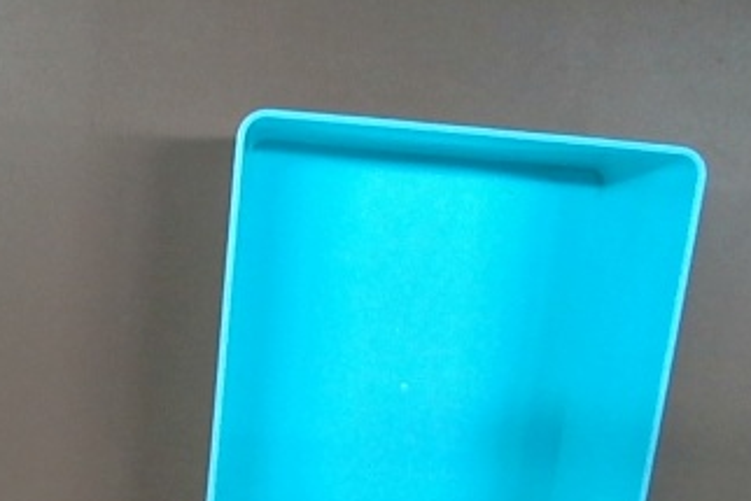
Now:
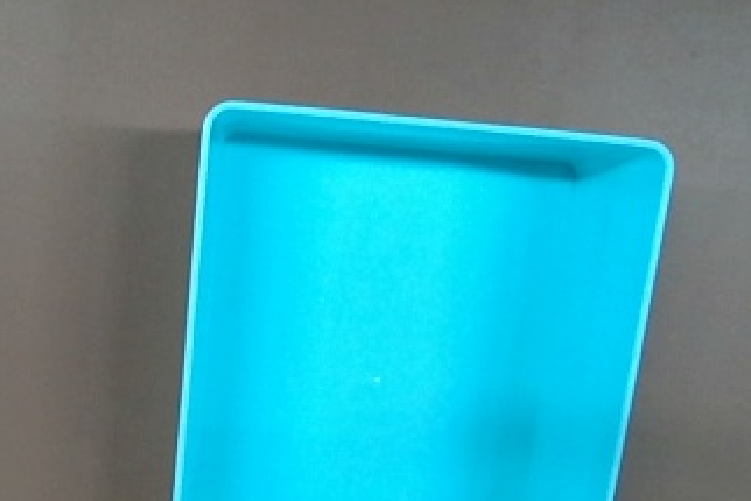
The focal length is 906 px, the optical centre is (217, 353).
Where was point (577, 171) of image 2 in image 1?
[604, 177]
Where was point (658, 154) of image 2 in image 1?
[690, 161]
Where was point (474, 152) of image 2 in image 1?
[503, 159]
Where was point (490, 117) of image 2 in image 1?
[518, 124]
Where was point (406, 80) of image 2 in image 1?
[435, 87]
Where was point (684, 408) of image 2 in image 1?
[711, 413]
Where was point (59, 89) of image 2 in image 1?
[89, 97]
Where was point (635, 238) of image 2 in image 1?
[667, 244]
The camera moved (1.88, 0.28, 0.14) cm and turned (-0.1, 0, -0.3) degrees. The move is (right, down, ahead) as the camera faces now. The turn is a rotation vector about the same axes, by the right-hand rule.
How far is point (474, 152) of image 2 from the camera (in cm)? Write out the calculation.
In image 1: (503, 159)
Lens distortion: small
Without the rotation = (503, 159) rotated by (0.1, 0, 0.3) degrees = (504, 159)
Shift in x = 504 − 474 = 30 px
Pixels from centre = 504 − 217 = 287 px
Depth = (focal length × move right − pixels from centre × move ahead) ÷ shift = (906 × 1.88 − 287 × 0.14) ÷ 30 = (1703.28 − 40.18) ÷ 30 = 1663.1 ÷ 30 = 55.4 cm
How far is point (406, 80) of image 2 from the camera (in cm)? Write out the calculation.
In image 1: (435, 87)
Lens distortion: small
Without the rotation = (435, 87) rotated by (0.1, 0, 0.3) degrees = (437, 86)
Shift in x = 437 − 406 = 31 px
Pixels from centre = 437 − 217 = 220 px
Depth = (focal length × move right − pixels from centre × move ahead) ÷ shift = (906 × 1.88 − 220 × 0.14) ÷ 31 = (1703.28 − 30.8) ÷ 31 = 1672.48 ÷ 31 = 54.0 cm
